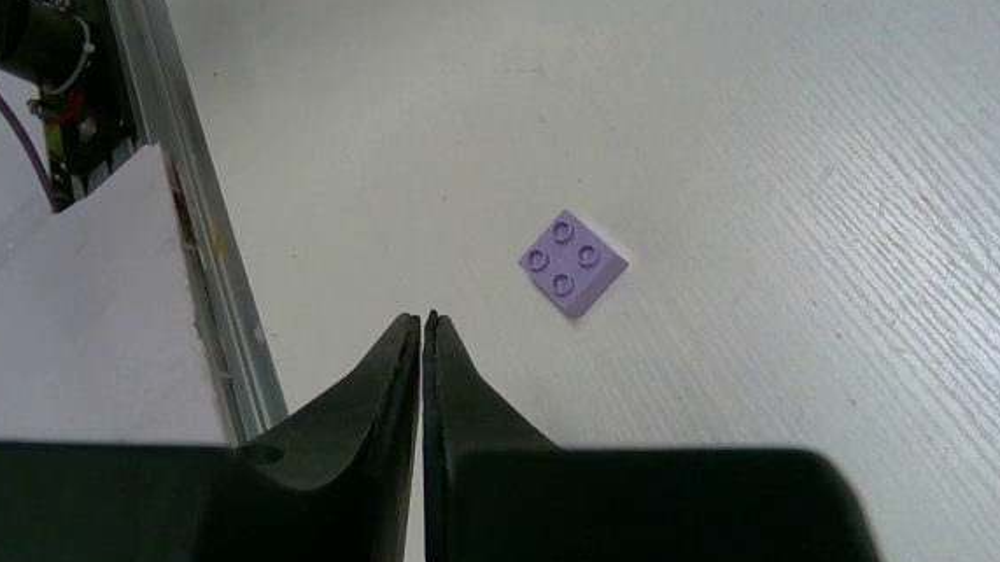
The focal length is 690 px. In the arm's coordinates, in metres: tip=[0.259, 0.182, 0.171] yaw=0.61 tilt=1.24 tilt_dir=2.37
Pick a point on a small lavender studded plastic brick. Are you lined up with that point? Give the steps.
Small lavender studded plastic brick: at (570, 263)
Where the gripper would land if it went straight down: (623, 398)
Gap right in the picture ≈ -0.013 m
Gap up in the picture ≈ 0.054 m
Picture right, in the arm's axes = (cos(yaw), sin(yaw)) = (cos(0.61), sin(0.61)) = (0.820, 0.573)
Picture up, in the arm's axes = (-sin(yaw), cos(yaw)) = (-0.573, 0.820)
Move = gap right * picture right + gap up * picture up = -0.013 * (0.820, 0.573) + 0.054 * (-0.573, 0.820) = (-0.042, 0.037) m
Goal = tip + move = (0.259, 0.182) + (-0.042, 0.037) = (0.217, 0.219) m
Length of the move = sqrt((-0.042)^2 + 0.037^2) = 0.056 m
Lined up (within 0.02 m)? 0.056 >= 0.02, so no
